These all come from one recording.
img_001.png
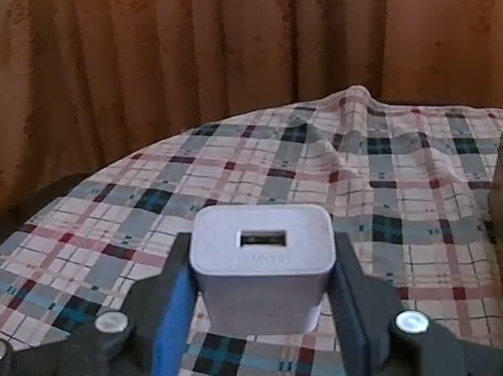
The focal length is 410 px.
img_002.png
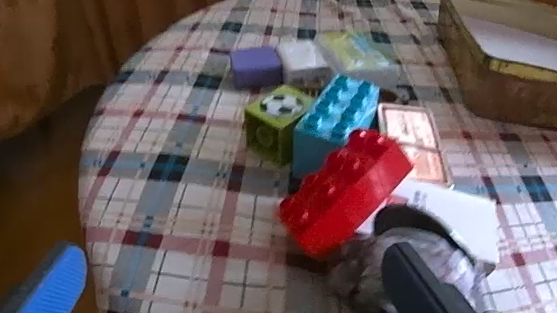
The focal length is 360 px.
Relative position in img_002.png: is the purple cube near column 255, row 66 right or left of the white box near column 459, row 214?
left
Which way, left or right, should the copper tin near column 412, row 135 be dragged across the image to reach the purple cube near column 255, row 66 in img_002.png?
left
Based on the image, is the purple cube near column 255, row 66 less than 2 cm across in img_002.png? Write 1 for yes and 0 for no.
0
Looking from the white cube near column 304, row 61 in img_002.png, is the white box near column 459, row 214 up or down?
down
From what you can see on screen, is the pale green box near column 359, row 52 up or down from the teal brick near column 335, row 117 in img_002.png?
up
